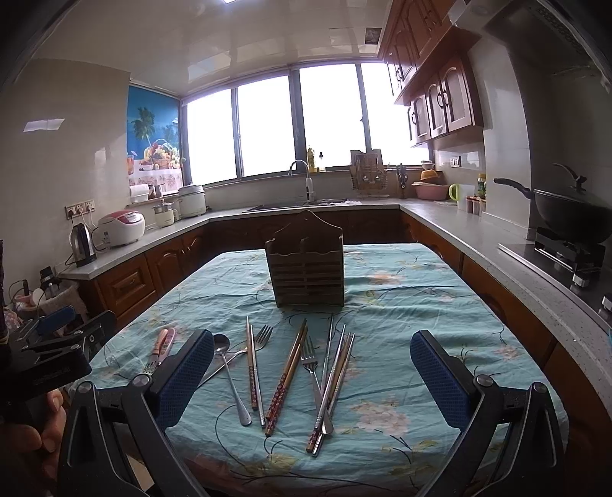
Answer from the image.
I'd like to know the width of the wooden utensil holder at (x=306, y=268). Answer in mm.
About 136mm.
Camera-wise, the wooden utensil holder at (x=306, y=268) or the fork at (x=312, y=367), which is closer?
The fork.
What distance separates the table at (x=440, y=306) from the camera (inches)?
About 15.1in.
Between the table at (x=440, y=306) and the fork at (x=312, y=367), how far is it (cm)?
About 26.2cm.
